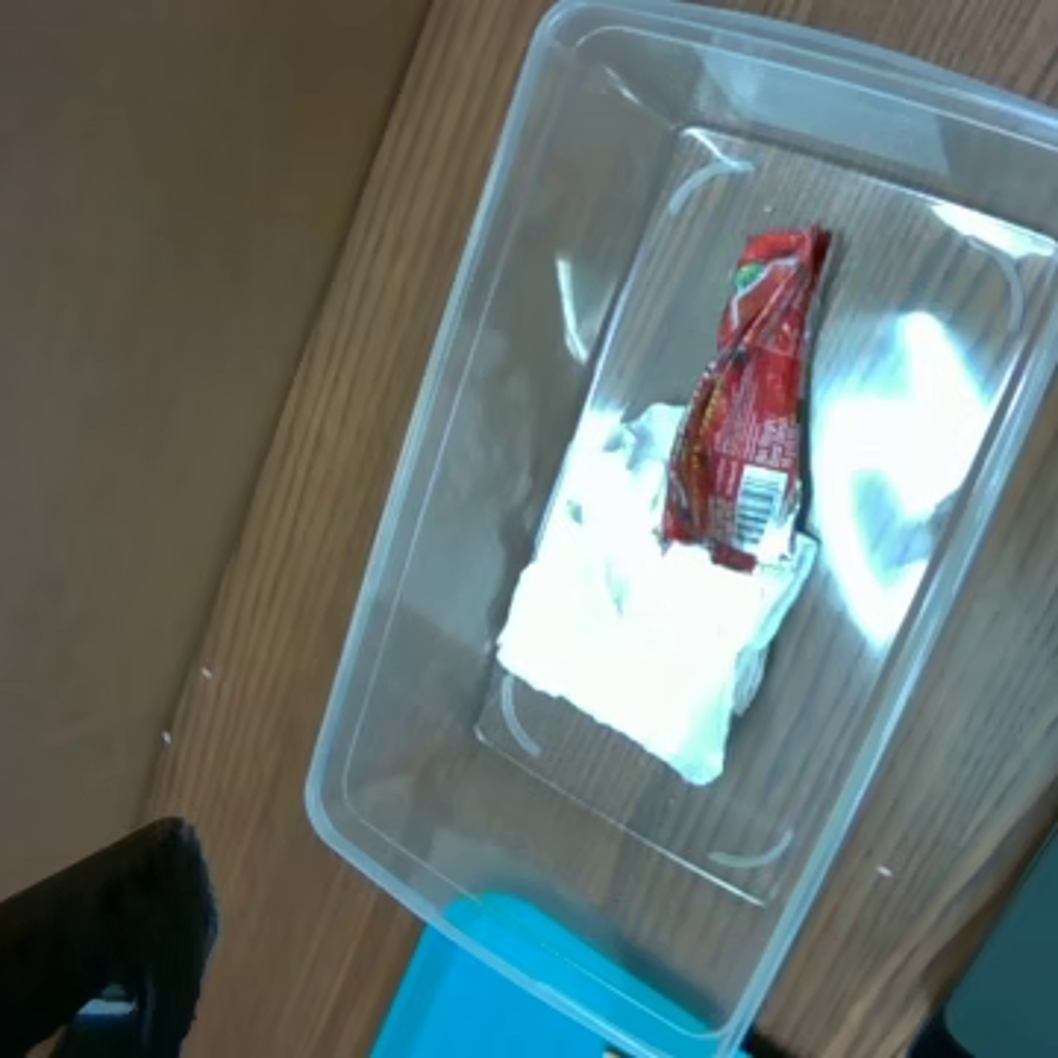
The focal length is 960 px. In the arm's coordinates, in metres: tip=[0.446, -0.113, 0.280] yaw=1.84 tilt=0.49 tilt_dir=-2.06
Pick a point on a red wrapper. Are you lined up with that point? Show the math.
Red wrapper: at (733, 504)
Spot straight below the gripper: (941, 552)
Gap right in the picture ≈ -0.073 m
Gap up in the picture ≈ 0.019 m
Picture right, in the arm's axes = (cos(yaw), sin(yaw)) = (cos(1.84), sin(1.84)) = (-0.266, 0.964)
Picture up, in the arm's axes = (-sin(yaw), cos(yaw)) = (-0.964, -0.266)
Move = gap right * picture right + gap up * picture up = -0.073 * (-0.266, 0.964) + 0.019 * (-0.964, -0.266) = (0.001, -0.075) m
Goal = tip + move = (0.446, -0.113) + (0.001, -0.075) = (0.447, -0.188) m
Distance to move = sqrt(0.001^2 + (-0.075)^2) = 0.075 m
Lined up (within 0.02 m)? 0.075 >= 0.02, so no
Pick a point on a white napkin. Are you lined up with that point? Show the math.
White napkin: at (642, 627)
Spot straight below the gripper: (941, 552)
Gap right in the picture ≈ -0.114 m
Gap up in the picture ≈ -0.034 m
Picture right, in the arm's axes = (cos(yaw), sin(yaw)) = (cos(1.84), sin(1.84)) = (-0.266, 0.964)
Picture up, in the arm's axes = (-sin(yaw), cos(yaw)) = (-0.964, -0.266)
Move = gap right * picture right + gap up * picture up = -0.114 * (-0.266, 0.964) + (-0.034) * (-0.964, -0.266) = (0.063, -0.101) m
Goal = tip + move = (0.446, -0.113) + (0.063, -0.101) = (0.509, -0.214) m
Distance to move = sqrt(0.063^2 + (-0.101)^2) = 0.119 m
Lined up (within 0.02 m)? 0.119 >= 0.02, so no
